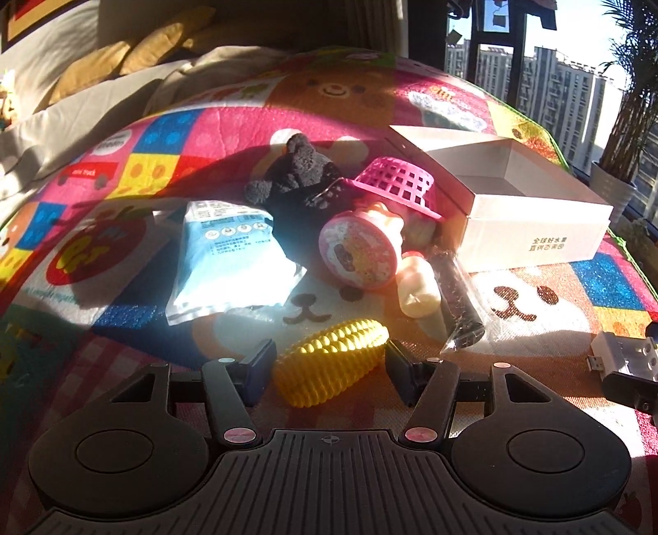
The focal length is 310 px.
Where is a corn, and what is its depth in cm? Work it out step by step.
Position in the image: (332, 362)
Opposite edges: (318, 332), (347, 388)
Span in the image = sqrt((347 - 318)**2 + (388 - 332)**2) = 63 px
Physical span ~ 3.0 cm
Depth = focal length * physical span / span in the image = 310 * 3.0 / 63 = 14.8 cm
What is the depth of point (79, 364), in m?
0.142
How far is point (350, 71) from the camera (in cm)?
46.7
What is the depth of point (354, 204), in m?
0.202
